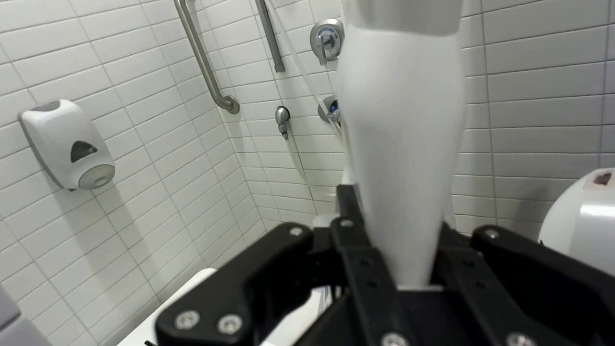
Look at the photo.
Checking: how far is pixel (288, 114) from my camera right now? Answer in centimetres.
Approx. 132.4 cm.
How far is pixel (355, 237) from me, looking through this camera? Answer in centimetres.
Approx. 11.9 cm.
Is pixel (385, 108) less than 24 cm from the camera? Write 1 for yes and 0 for no.
1
If you measured from the camera, how much farther would pixel (141, 73) be than pixel (26, 125)? Answer in centimetres.
Approx. 28.4 cm.
